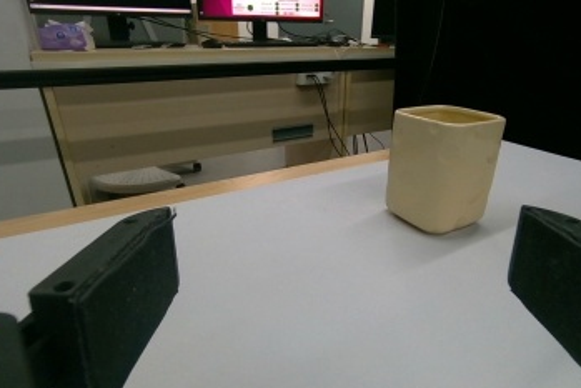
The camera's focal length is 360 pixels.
The breadth of the cup located at (445, 167) is about ten centimetres.
In this image, the depth of the cup located at (445, 167) is roughly thirty-two centimetres.
